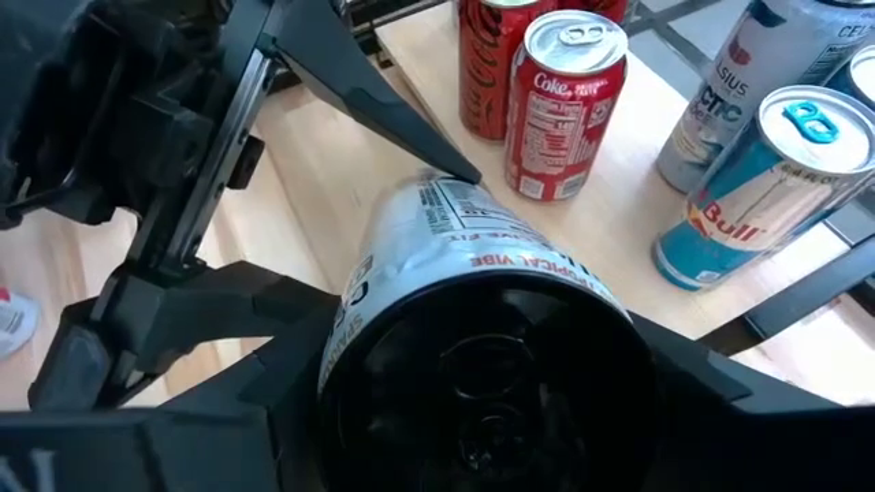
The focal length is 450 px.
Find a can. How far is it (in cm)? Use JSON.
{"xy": [569, 63], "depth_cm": 23.8}
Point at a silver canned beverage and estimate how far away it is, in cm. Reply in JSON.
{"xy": [795, 40], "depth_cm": 21.7}
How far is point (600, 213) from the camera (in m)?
0.34
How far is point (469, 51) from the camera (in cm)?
30.5
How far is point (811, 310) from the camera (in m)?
0.16
